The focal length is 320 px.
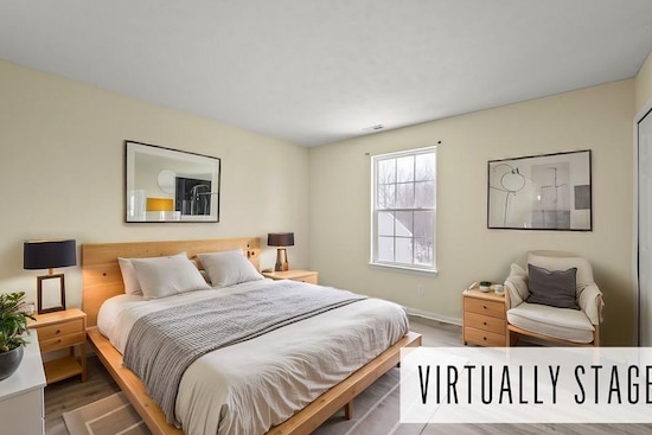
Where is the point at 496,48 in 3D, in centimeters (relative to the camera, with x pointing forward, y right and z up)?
(244, 124, 124)

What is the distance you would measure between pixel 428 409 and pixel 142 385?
76.0 inches

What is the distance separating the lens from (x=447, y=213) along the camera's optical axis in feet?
13.3

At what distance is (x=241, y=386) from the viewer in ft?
5.06

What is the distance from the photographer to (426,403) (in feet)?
7.72

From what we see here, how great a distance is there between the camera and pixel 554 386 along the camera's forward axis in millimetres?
2592

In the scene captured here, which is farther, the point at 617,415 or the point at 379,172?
the point at 379,172

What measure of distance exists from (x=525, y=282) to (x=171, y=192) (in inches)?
152

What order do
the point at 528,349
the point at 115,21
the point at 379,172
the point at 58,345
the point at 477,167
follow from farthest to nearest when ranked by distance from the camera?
the point at 379,172 → the point at 477,167 → the point at 528,349 → the point at 58,345 → the point at 115,21

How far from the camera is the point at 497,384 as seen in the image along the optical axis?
2.62 m

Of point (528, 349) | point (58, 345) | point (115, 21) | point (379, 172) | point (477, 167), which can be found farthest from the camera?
point (379, 172)

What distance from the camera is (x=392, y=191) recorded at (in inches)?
182

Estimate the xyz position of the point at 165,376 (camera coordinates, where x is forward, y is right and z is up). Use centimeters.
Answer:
(177, -91, -90)

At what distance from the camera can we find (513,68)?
2.77 metres

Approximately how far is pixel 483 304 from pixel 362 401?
1625mm

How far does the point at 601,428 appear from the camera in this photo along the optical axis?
6.94 ft

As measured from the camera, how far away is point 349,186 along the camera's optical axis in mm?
4961

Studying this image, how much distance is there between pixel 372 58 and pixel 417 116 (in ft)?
5.19

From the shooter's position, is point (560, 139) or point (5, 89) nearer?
point (5, 89)

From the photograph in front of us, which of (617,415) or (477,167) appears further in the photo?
(477,167)

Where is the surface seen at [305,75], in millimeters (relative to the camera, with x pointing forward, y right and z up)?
(2832, -187, 1244)

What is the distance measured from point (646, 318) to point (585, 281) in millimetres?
470

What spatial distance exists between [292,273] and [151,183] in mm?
2153
